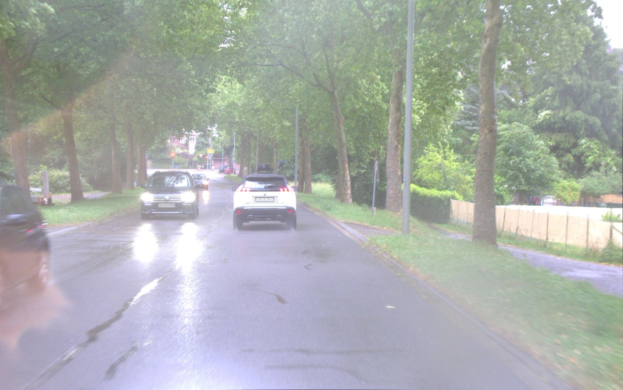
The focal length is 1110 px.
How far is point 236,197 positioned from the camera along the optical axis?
29.9 metres

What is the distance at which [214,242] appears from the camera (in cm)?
2488

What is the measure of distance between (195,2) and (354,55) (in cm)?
850

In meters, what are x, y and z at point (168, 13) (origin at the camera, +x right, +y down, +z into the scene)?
(-5.27, -6.59, 41.64)

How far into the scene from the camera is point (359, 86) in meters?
49.2

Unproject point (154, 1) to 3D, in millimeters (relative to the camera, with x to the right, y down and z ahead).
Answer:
(-5496, -6662, 39439)

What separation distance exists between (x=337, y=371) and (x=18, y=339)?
3.28m

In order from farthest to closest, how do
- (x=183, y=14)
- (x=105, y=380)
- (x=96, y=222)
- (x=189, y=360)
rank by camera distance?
1. (x=183, y=14)
2. (x=96, y=222)
3. (x=189, y=360)
4. (x=105, y=380)

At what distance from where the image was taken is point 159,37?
45.5 m

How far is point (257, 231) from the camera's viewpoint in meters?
29.6

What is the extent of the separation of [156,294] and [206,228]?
55.1ft

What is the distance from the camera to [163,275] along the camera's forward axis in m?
16.7

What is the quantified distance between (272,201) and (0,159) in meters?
37.2

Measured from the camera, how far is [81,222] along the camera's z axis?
3289 cm

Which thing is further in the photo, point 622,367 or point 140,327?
point 140,327

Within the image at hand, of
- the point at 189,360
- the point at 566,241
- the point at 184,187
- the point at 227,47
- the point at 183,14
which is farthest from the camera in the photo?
the point at 227,47

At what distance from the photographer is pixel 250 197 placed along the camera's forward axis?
2989 cm

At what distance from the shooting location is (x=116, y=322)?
11.3 metres

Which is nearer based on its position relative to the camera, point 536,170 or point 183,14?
point 183,14

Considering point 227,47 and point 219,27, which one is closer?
point 219,27

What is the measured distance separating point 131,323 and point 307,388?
3.86 metres

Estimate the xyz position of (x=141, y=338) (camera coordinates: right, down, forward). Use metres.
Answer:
(-1.55, 1.35, 10.27)

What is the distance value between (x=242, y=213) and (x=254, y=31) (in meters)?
24.2
